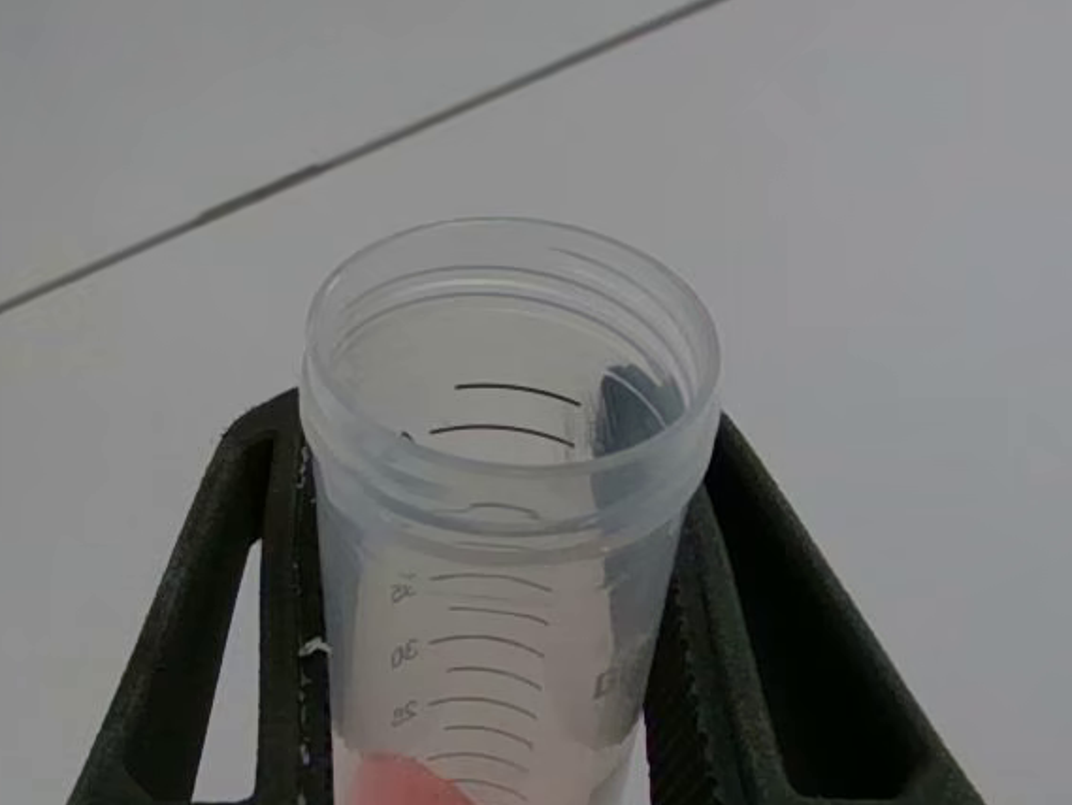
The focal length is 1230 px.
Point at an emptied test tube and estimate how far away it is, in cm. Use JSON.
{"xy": [443, 496], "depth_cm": 9.4}
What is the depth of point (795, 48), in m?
0.362
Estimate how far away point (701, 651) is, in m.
0.095
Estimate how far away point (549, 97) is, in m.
0.387
